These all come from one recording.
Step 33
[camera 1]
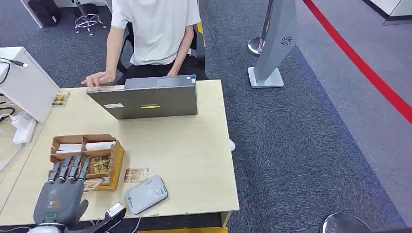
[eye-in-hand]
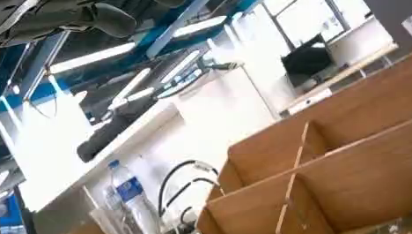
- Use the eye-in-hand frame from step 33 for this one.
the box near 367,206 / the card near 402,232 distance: 0.025 meters.
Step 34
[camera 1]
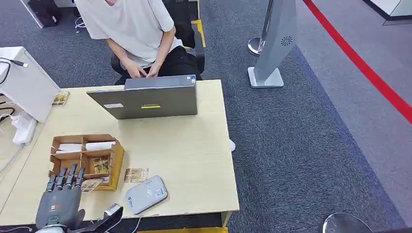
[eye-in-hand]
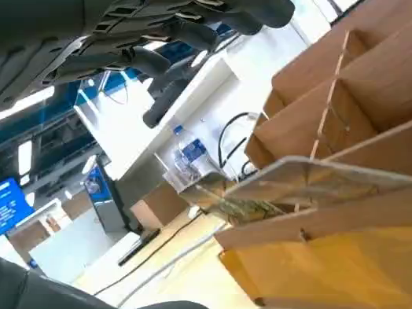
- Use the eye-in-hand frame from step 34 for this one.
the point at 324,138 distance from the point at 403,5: 0.105 meters.
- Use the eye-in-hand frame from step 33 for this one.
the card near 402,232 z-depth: 0.215 meters.
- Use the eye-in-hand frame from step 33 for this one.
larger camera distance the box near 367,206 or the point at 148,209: The point at 148,209.
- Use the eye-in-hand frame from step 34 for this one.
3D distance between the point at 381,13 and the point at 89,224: 1.578 meters.
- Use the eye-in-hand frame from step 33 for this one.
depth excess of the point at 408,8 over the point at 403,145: 0.123 meters.
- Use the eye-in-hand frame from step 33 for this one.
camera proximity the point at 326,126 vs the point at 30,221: The point at 326,126.
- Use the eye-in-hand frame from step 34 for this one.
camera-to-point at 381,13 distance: 0.225 meters.
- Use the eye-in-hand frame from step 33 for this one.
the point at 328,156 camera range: 0.237 meters.
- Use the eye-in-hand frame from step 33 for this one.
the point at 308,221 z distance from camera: 0.243 meters.
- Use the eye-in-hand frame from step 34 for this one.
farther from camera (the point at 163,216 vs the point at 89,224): The point at 89,224.
